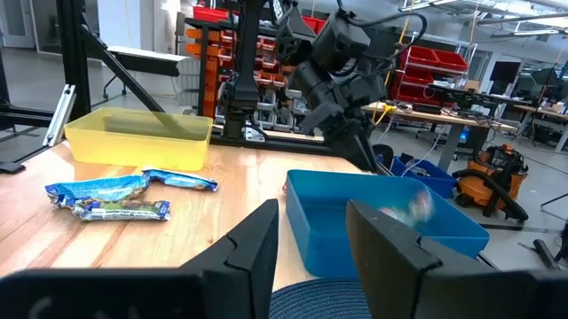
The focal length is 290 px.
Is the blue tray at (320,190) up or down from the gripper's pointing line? Down
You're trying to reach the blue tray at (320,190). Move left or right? Right
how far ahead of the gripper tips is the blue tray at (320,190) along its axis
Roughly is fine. About 0.37 metres
